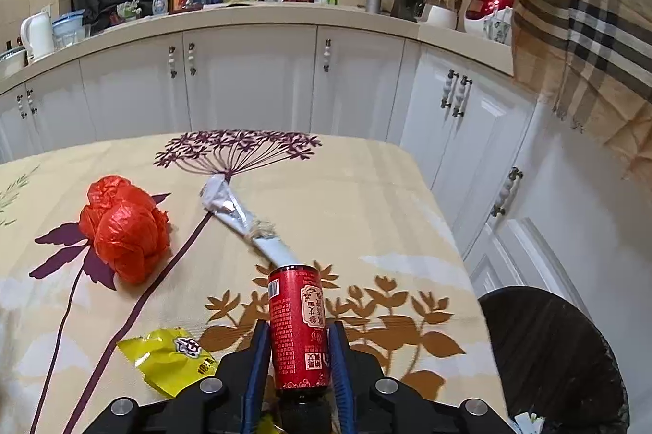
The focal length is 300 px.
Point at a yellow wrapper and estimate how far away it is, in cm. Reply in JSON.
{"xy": [173, 362], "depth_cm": 10.4}
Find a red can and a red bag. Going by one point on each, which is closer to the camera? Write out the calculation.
Red can: pixel (298, 332), depth ≈ 11.0 cm
Red bag: pixel (125, 226), depth ≈ 14.0 cm
Compare the depths: 11.0 < 14.0
Answer: red can
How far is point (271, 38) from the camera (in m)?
0.746
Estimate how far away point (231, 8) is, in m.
0.640
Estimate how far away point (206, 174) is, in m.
0.245
